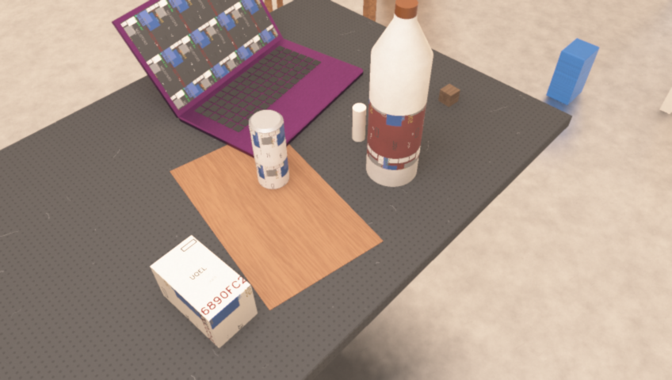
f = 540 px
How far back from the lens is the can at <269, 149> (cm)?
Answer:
Its depth is about 83.9 cm.
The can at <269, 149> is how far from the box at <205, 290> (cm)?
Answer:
Straight line: 24.7 cm.
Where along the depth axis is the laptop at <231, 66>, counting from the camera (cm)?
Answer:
Maybe 110.4 cm.
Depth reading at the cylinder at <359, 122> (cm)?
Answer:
Close to 95.4 cm.
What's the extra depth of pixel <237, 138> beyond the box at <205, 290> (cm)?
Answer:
Depth difference is 28.4 cm.
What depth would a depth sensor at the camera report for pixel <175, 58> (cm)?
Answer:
It's about 101.9 cm away.
